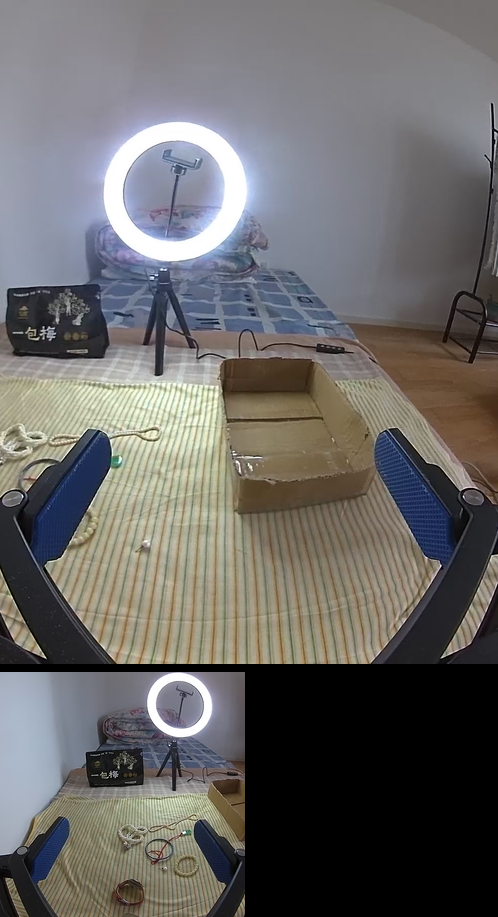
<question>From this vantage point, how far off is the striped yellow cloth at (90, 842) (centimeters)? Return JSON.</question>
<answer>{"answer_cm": 38.2}</answer>
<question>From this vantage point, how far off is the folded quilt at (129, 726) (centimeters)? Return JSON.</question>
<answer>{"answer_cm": 120.9}</answer>
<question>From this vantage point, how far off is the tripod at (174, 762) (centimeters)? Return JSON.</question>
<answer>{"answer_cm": 58.5}</answer>
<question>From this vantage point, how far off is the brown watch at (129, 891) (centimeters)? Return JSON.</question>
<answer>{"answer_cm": 26.7}</answer>
